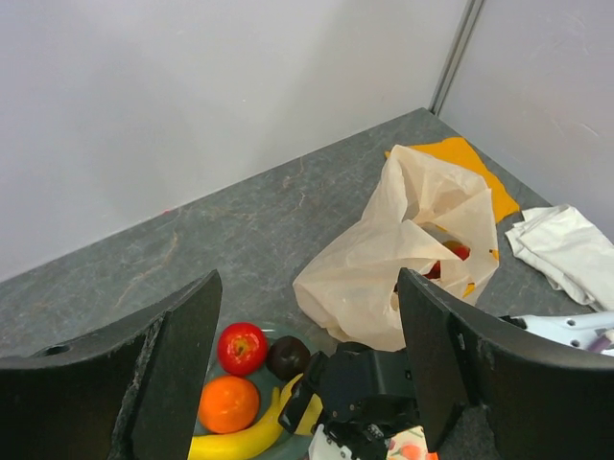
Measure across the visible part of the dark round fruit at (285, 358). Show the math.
Physical span ≈ 6.2 cm
Opposite edges: (272, 372), (302, 343)
Span in pixels = √((302 − 272)² + (372 − 343)²) = 42 px
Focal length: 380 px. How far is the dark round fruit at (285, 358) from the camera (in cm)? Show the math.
Distance from the camera = focal length × physical span / span in pixels = 380 × 6.2 / 42 = 56.1 cm
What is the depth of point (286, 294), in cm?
68.7
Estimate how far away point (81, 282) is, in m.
0.67
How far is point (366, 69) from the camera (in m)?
0.83
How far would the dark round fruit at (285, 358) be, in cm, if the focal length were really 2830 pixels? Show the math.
Distance from the camera = focal length × physical span / span in pixels = 2830 × 6.2 / 42 = 417.8 cm
